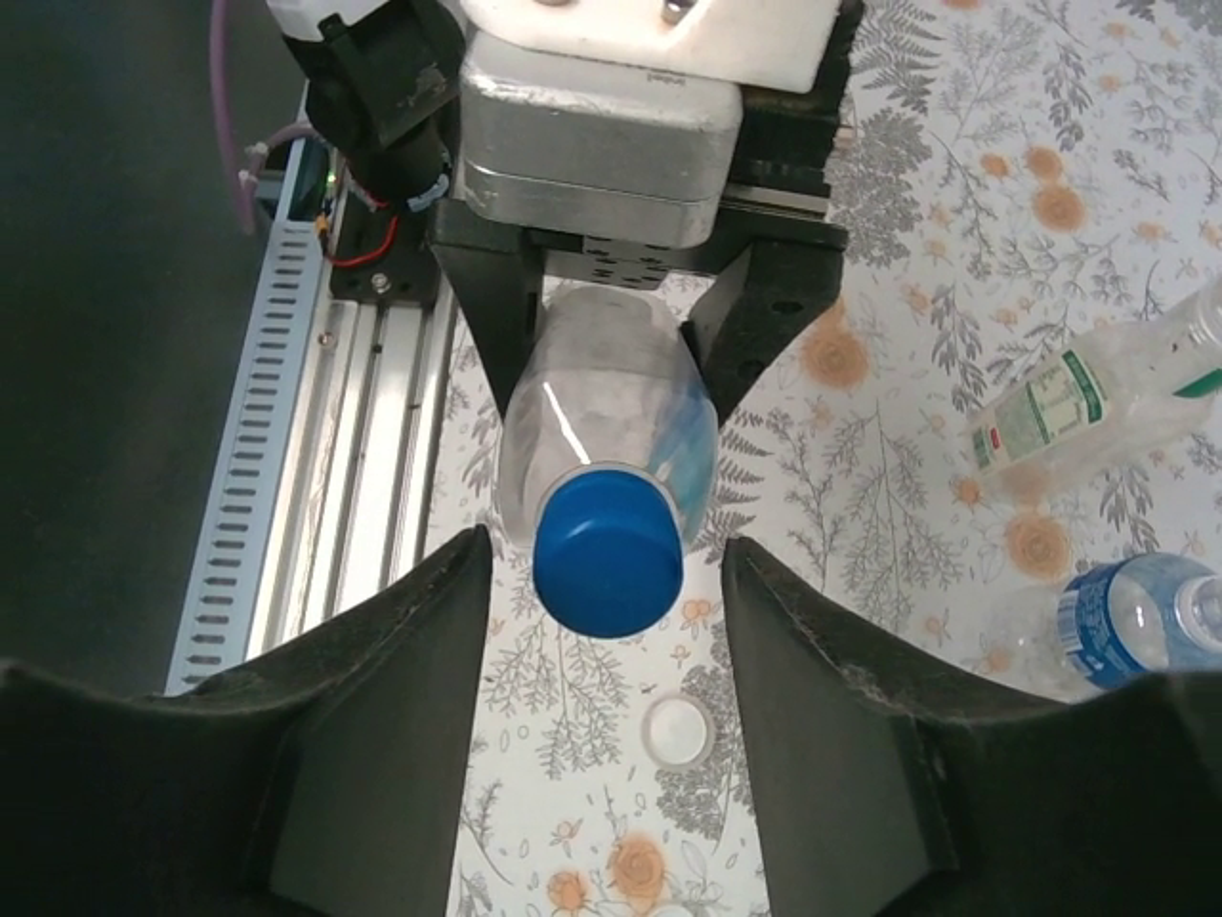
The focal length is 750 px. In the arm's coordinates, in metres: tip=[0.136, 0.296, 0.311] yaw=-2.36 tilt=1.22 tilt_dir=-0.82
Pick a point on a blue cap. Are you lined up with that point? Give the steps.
Blue cap: at (608, 549)
Going straight down, the gripper lands at: (606, 552)
Error right in the picture ≈ 0.000 m
Error up in the picture ≈ 0.000 m
Picture right, in the arm's axes = (cos(yaw), sin(yaw)) = (cos(-2.36), sin(-2.36)) = (-0.710, -0.704)
Picture up, in the arm's axes = (-sin(yaw), cos(yaw)) = (0.704, -0.710)
Move = error right * picture right + error up * picture up = 0.000 * (-0.710, -0.704) + 0.000 * (0.704, -0.710) = (0.000, 0.000) m
Target = tip + move = (0.136, 0.296) + (0.000, 0.000) = (0.136, 0.296) m
Length of the move = sqrt(0.000^2 + 0.000^2) = 0.000 m
Lined up (within 0.02 m)? 0.000 < 0.02, so yes
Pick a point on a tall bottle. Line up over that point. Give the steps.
Tall bottle: at (608, 440)
Going straight down, the gripper lands at: (606, 552)
Error right in the picture ≈ 0.001 m
Error up in the picture ≈ 0.030 m
Picture right, in the arm's axes = (cos(yaw), sin(yaw)) = (cos(-2.36), sin(-2.36)) = (-0.710, -0.704)
Picture up, in the arm's axes = (-sin(yaw), cos(yaw)) = (0.704, -0.710)
Move = error right * picture right + error up * picture up = 0.001 * (-0.710, -0.704) + 0.030 * (0.704, -0.710) = (0.020, -0.022) m
Target = tip + move = (0.136, 0.296) + (0.020, -0.022) = (0.156, 0.274) m
Length of the move = sqrt(0.020^2 + (-0.022)^2) = 0.030 m
Lined up before the move (within 0.02 m)? 0.030 >= 0.02, so no
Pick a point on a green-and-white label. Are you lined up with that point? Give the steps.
Green-and-white label: at (1062, 402)
Going straight down, the gripper lands at: (606, 552)
Error right in the picture ≈ 0.251 m
Error up in the picture ≈ 0.129 m
Picture right, in the arm's axes = (cos(yaw), sin(yaw)) = (cos(-2.36), sin(-2.36)) = (-0.710, -0.704)
Picture up, in the arm's axes = (-sin(yaw), cos(yaw)) = (0.704, -0.710)
Move = error right * picture right + error up * picture up = 0.251 * (-0.710, -0.704) + 0.129 * (0.704, -0.710) = (-0.087, -0.268) m
Target = tip + move = (0.136, 0.296) + (-0.087, -0.268) = (0.049, 0.028) m
Length of the move = sqrt((-0.087)^2 + (-0.268)^2) = 0.282 m
Lined up (within 0.02 m)? 0.282 >= 0.02, so no
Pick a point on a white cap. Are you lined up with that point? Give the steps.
White cap: at (676, 726)
Going straight down, the gripper lands at: (606, 552)
Error right in the picture ≈ 0.055 m
Error up in the picture ≈ -0.031 m
Picture right, in the arm's axes = (cos(yaw), sin(yaw)) = (cos(-2.36), sin(-2.36)) = (-0.710, -0.704)
Picture up, in the arm's axes = (-sin(yaw), cos(yaw)) = (0.704, -0.710)
Move = error right * picture right + error up * picture up = 0.055 * (-0.710, -0.704) + (-0.031) * (0.704, -0.710) = (-0.061, -0.017) m
Target = tip + move = (0.136, 0.296) + (-0.061, -0.017) = (0.075, 0.279) m
Length of the move = sqrt((-0.061)^2 + (-0.017)^2) = 0.063 m
Lined up (within 0.02 m)? 0.063 >= 0.02, so no
